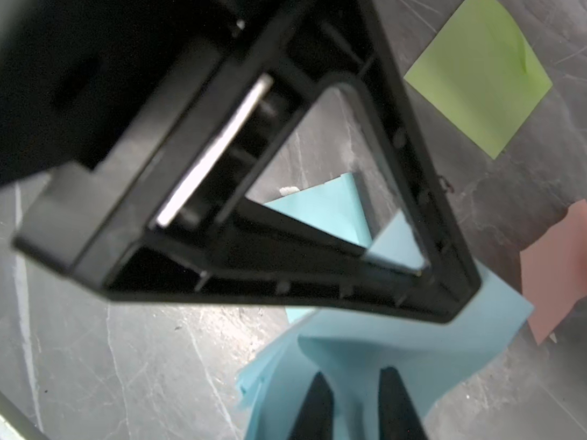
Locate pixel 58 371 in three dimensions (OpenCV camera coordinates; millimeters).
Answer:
(-134, 81, 243)

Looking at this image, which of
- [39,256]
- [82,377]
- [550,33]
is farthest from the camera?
[82,377]

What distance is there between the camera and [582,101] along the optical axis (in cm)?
19.6

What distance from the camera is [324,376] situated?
9.2 centimetres

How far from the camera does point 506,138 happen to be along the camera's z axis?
0.203 metres

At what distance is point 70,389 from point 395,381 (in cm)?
22.4

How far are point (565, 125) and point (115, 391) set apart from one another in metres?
0.308

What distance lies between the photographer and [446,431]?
21.2cm

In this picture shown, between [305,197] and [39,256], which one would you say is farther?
[305,197]

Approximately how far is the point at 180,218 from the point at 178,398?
20.2 cm

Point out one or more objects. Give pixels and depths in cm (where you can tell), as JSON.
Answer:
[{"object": "green note", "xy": [479, 72], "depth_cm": 20.4}, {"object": "top blue page", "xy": [373, 344]}]

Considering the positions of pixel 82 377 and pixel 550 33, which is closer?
pixel 550 33

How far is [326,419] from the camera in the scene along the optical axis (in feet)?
0.259

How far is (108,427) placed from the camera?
0.786 feet

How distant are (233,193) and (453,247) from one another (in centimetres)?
5.1

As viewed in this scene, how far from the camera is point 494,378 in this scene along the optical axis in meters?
0.208

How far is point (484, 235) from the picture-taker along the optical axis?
0.207 meters

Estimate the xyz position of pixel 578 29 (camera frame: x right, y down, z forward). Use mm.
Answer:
(180, -112, 195)
